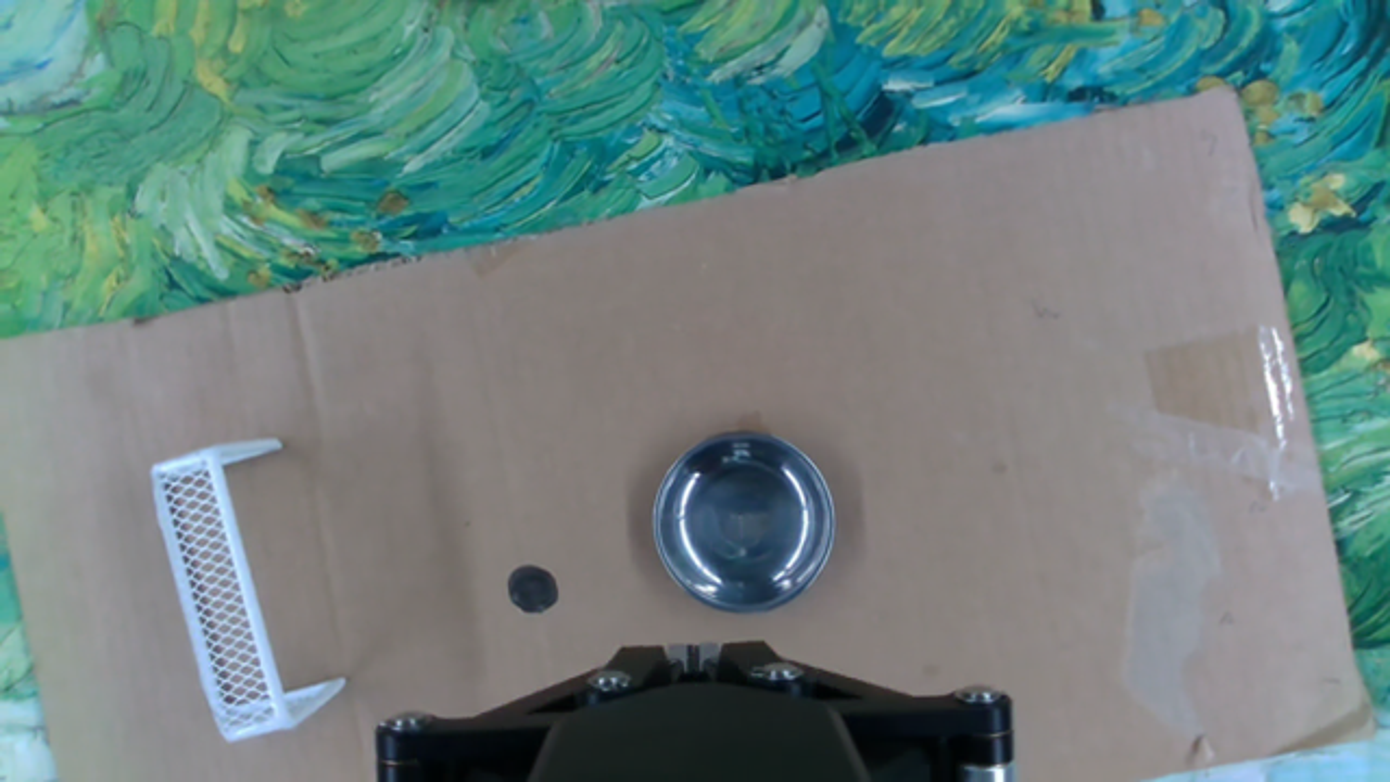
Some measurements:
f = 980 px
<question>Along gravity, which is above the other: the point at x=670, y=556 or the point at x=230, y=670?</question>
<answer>the point at x=230, y=670</answer>
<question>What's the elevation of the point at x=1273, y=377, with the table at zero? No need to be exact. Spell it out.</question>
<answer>zero centimetres</answer>
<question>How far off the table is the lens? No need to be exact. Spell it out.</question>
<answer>forty-four centimetres</answer>
